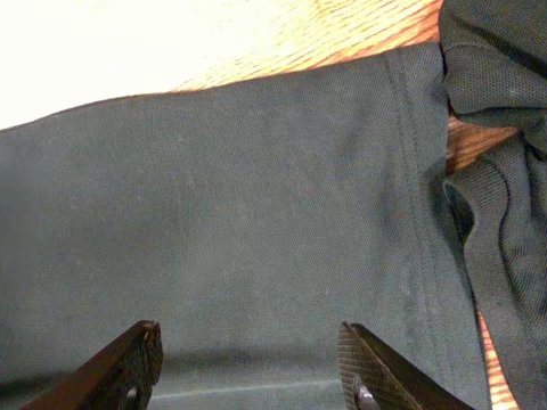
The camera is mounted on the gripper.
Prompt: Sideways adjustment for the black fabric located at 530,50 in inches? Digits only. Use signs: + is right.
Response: +4.1

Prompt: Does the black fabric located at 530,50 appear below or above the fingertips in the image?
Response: above

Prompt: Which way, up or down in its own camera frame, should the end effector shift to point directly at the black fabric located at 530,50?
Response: up

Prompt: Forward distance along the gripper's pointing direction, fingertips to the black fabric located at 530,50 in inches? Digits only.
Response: 3.0

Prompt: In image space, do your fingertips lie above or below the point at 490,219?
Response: below

